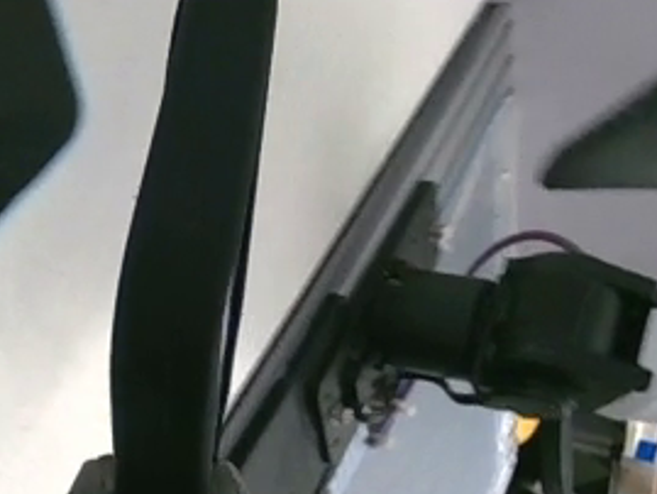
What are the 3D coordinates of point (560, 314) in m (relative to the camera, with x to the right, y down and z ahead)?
(0.121, 0.037, 0.533)

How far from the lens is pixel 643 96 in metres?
0.284

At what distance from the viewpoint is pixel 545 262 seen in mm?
550

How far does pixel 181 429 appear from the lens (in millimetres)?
105

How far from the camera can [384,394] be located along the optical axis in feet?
2.034

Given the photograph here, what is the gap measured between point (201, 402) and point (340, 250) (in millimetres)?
443

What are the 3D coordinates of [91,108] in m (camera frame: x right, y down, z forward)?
(-0.078, -0.045, 0.316)

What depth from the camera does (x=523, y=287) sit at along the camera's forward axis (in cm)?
54.7

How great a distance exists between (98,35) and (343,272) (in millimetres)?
259

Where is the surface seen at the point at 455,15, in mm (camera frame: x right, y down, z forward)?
(81, -151, 681)

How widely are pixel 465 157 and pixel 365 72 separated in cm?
21.3

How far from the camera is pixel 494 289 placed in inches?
22.40

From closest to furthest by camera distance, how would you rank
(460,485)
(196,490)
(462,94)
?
(196,490) < (462,94) < (460,485)

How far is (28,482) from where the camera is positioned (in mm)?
309

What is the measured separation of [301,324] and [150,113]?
187 mm

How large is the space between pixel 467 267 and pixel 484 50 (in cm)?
17.1

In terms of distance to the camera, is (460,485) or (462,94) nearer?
(462,94)

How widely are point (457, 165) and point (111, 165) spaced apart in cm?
42.4

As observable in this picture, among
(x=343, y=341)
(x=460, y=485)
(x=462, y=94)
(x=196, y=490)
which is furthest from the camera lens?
(x=460, y=485)

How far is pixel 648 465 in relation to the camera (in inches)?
114.45

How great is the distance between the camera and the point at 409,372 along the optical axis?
23.80 inches

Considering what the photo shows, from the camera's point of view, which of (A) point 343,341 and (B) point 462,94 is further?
(B) point 462,94
